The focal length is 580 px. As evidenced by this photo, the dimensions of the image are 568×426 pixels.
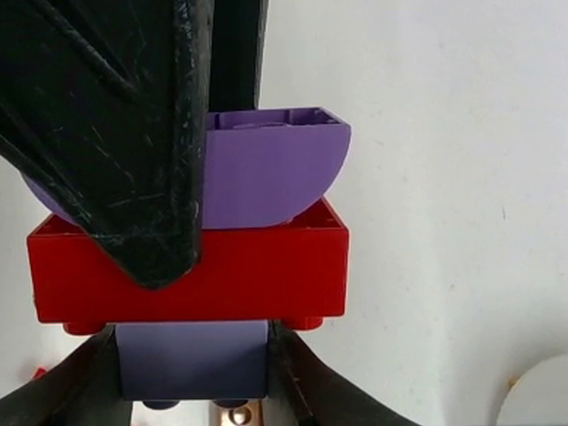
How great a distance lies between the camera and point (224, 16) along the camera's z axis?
132 mm

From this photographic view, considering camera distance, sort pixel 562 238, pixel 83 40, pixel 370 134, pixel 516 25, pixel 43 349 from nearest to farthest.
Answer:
pixel 83 40
pixel 43 349
pixel 370 134
pixel 562 238
pixel 516 25

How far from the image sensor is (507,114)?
0.51 m

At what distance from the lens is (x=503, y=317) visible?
447mm

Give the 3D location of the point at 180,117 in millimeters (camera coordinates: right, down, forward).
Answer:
(-17, -15, 92)

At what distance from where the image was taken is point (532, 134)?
0.51 metres

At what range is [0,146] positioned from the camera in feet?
0.30

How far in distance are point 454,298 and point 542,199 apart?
0.409 feet

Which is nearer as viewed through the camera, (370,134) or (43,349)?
(43,349)

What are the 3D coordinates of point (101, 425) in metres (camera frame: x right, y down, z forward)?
(-0.032, 0.037, 0.096)

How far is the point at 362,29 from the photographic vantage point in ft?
1.60

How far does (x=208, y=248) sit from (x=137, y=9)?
48 mm

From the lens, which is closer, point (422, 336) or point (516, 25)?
point (422, 336)

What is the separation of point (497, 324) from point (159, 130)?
1.328 ft

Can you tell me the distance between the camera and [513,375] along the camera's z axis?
1.425 ft

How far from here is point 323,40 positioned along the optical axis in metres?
0.47

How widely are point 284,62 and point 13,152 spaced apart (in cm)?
37.8

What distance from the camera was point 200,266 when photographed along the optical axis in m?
0.12

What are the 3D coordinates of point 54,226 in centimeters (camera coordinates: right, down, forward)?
(-4.7, 0.3, 11.5)

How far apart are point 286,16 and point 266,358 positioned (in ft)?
1.29

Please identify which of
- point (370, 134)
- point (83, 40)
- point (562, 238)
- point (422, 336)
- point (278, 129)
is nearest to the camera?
point (83, 40)

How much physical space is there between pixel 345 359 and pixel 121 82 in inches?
13.24

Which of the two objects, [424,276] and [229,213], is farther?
[424,276]
